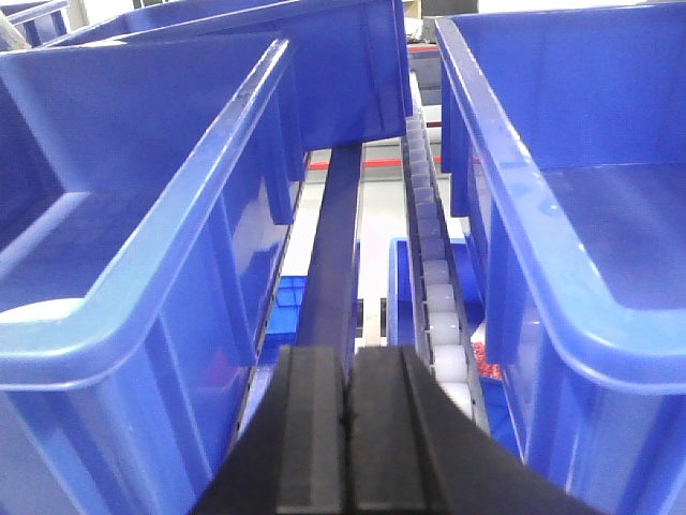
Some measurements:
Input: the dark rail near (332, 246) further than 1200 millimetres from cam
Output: no
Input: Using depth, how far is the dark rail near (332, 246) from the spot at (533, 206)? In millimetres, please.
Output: roughly 290 millimetres
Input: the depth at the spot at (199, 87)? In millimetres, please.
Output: roughly 558 millimetres
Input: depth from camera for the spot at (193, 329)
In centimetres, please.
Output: roughly 25.6 centimetres
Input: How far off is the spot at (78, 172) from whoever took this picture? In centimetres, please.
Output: roughly 62.9 centimetres
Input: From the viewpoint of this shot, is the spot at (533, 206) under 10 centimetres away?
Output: no
